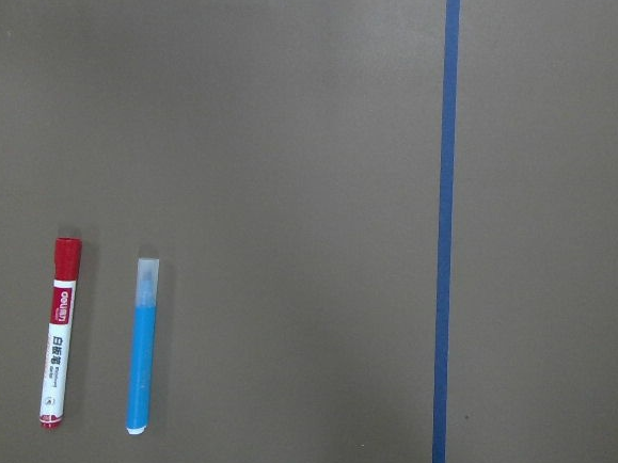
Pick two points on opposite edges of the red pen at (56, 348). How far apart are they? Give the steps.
Actual span ≈ 14.4 cm
Edges: (47, 428), (69, 238)
Span in the image = sqrt((69 - 47)^2 + (428 - 238)^2) = 191 px
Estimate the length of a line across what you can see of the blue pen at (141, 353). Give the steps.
Actual span ≈ 13.3 cm
Edges: (136, 434), (148, 258)
Span in the image = sqrt((148 - 136)^2 + (434 - 258)^2) = 176 px
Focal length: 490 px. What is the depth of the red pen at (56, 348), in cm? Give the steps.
Distance from the camera = focal length * actual span / span in the image = 490 * 14.4 / 191 = 36.9 cm
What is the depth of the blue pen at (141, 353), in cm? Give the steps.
Distance from the camera = focal length * actual span / span in the image = 490 * 13.3 / 176 = 37.0 cm
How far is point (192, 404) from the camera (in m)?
0.382
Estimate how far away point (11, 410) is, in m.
0.382
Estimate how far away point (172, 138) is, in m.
0.377
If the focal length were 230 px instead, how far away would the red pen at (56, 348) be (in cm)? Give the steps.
Distance from the camera = focal length * actual span / span in the image = 230 * 14.4 / 191 = 17.3 cm
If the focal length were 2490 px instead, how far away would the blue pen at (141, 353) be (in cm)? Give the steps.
Distance from the camera = focal length * actual span / span in the image = 2490 * 13.3 / 176 = 188.2 cm
